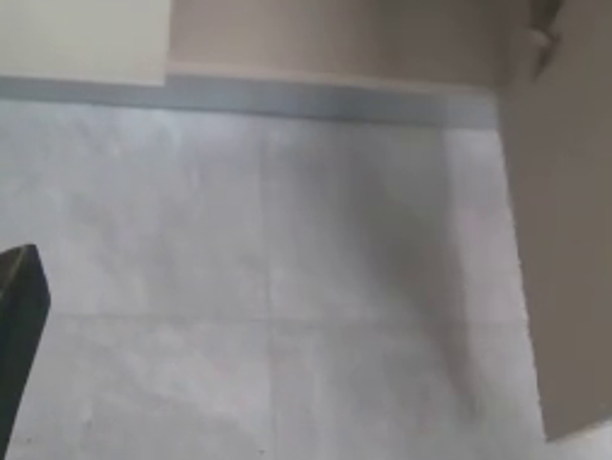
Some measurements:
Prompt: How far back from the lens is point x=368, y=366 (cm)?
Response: The depth is 86.9 cm.

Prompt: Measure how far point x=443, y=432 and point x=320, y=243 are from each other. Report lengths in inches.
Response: Around 10.1 in.

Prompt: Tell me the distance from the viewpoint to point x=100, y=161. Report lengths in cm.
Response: About 91.7 cm.

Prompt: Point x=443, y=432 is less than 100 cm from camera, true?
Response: yep

